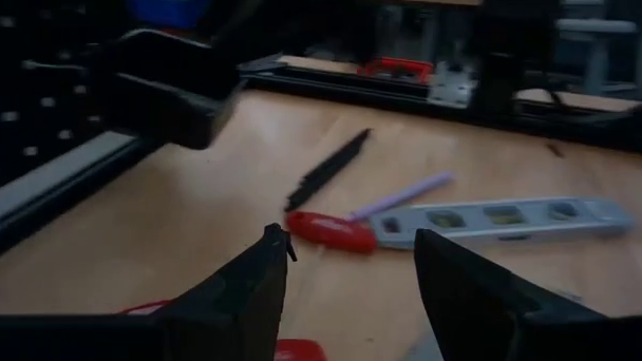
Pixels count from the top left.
Compare the depth of the spot at pixel column 520, row 207 and the spot at pixel column 452, row 75. Which is farther? The spot at pixel column 452, row 75
Using depth, how far is the spot at pixel column 593, row 202 from the spot at pixel column 11, row 274? 0.491 m
What's the 3D distance the spot at pixel column 452, row 75 to the spot at pixel column 383, row 174? 0.276 m
Check whether the spot at pixel column 383, row 174 lies at a greater depth than the spot at pixel column 11, row 274. Yes
